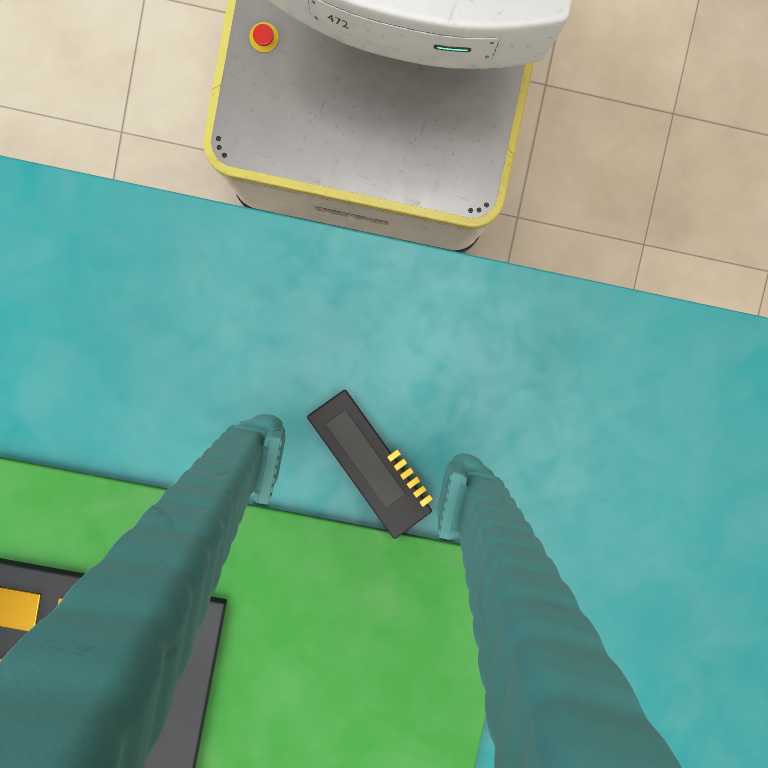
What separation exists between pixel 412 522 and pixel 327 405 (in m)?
0.104

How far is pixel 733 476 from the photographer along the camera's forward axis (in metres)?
0.363

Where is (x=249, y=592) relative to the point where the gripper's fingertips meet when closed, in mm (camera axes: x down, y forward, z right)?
(96, 52, -84)

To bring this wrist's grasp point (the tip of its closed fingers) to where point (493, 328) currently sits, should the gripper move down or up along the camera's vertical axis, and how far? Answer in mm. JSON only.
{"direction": "up", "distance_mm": 96}

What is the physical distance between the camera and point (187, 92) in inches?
41.65

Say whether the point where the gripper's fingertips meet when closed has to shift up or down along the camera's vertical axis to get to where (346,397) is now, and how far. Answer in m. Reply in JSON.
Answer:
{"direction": "up", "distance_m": 0.046}

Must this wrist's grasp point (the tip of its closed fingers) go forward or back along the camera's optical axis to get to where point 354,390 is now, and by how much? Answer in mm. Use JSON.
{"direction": "forward", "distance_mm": 54}

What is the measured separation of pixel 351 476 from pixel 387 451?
3.2 centimetres

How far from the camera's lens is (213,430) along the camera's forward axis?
0.351 metres

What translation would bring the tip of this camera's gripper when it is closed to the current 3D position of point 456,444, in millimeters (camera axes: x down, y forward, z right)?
(-11, 59, 67)

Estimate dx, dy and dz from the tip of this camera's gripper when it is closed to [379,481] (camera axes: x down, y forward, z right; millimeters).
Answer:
(14, 48, 10)

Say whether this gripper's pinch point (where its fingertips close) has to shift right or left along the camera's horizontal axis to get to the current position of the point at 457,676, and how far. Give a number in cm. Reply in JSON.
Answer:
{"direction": "right", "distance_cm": 6.8}

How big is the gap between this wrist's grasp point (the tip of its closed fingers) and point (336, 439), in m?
0.054

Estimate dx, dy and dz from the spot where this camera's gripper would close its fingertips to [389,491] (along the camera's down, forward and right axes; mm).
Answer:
(22, 48, 18)

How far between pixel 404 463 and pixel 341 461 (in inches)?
1.79

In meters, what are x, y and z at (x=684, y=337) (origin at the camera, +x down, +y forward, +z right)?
(-0.034, 0.356, 0.223)

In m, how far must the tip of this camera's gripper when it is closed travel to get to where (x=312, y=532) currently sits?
0.082

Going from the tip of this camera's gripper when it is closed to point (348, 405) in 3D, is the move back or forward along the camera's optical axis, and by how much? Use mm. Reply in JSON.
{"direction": "forward", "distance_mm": 50}

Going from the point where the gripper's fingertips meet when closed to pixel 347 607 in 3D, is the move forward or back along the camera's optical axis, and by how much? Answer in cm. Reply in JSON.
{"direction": "forward", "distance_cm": 5.5}

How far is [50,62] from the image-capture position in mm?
1047
